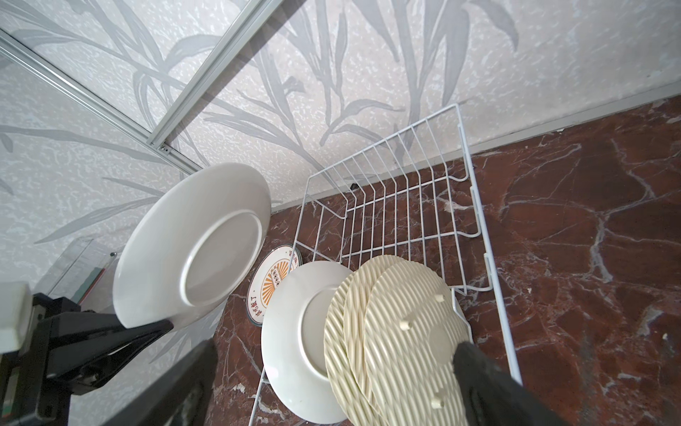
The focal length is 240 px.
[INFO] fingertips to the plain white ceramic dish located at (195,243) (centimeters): 18.1
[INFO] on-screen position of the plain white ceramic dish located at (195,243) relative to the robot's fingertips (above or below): above
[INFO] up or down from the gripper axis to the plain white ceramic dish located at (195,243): down
